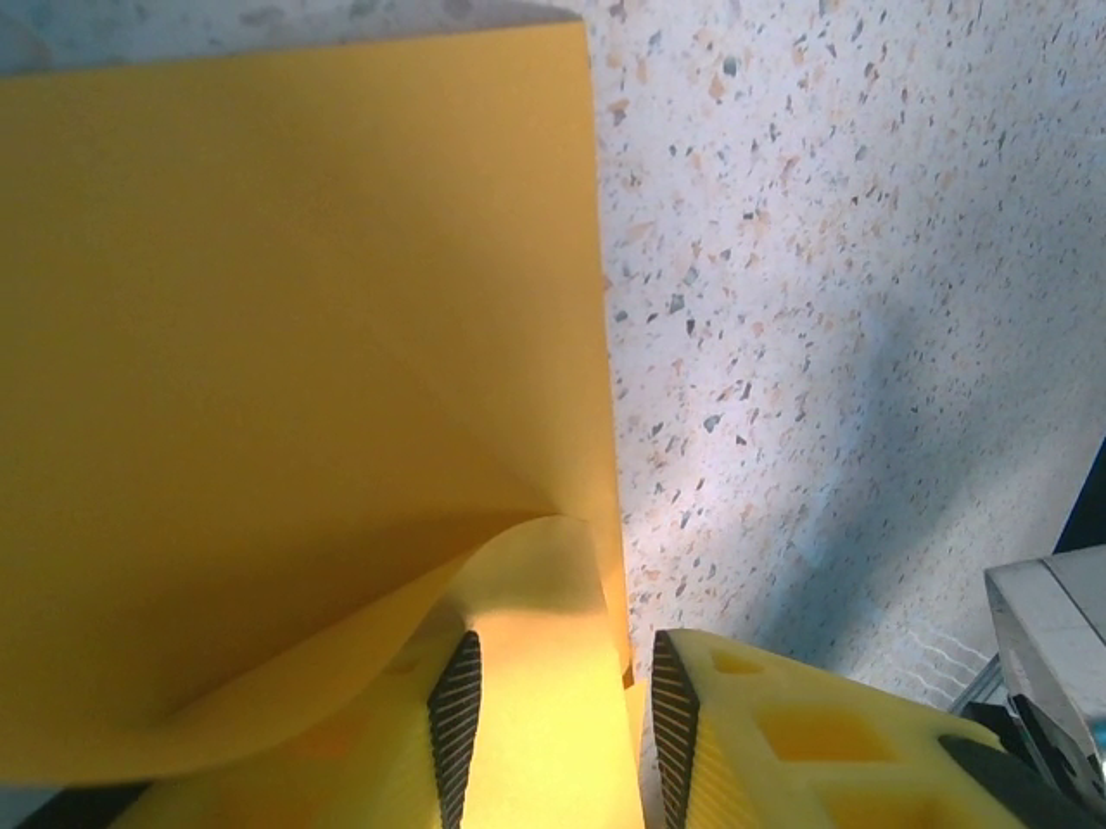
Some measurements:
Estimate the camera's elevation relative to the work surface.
The camera is at 2.4 inches.
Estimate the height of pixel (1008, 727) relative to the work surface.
Its height is 1.9 inches.
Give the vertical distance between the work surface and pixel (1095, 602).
It's 2.1 inches up.
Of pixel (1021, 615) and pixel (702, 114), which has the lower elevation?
Pixel (702, 114) is lower.
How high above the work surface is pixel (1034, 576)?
Its height is 1.8 inches.
